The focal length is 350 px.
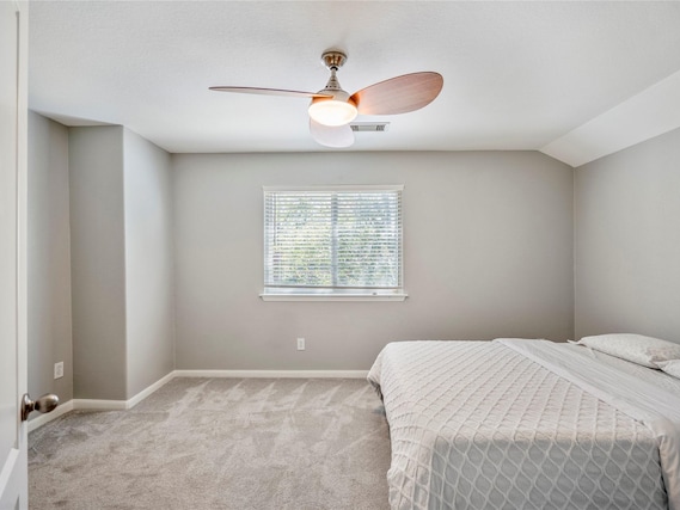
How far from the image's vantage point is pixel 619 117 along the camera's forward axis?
8.52ft

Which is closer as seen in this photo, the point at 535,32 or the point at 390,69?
the point at 535,32

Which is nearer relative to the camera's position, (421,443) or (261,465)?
(421,443)

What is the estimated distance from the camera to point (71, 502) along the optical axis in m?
1.92

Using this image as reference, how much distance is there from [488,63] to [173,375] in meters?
3.98

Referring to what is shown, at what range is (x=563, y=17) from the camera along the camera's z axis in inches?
62.1

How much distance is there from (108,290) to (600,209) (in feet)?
14.8

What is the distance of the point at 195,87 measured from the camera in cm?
231

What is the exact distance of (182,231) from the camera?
12.5 feet

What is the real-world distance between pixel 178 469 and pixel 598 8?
3280mm

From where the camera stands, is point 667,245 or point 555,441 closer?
point 555,441

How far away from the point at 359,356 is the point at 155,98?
115 inches

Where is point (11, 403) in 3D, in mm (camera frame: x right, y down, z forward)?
(-732, 331, 802)

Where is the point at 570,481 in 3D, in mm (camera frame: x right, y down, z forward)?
(892, 877, 1324)

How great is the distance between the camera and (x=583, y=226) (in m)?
3.46

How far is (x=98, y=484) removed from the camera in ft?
6.74

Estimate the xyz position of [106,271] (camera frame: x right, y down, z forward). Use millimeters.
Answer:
(-2005, 144, 3071)

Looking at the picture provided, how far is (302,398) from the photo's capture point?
318 cm

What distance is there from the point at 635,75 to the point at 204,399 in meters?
4.01

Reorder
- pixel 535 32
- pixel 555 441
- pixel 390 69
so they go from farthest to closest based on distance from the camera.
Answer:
1. pixel 390 69
2. pixel 535 32
3. pixel 555 441

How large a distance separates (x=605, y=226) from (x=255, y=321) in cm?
356

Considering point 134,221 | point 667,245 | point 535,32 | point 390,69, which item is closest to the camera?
point 535,32

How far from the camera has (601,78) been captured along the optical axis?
2.11 metres
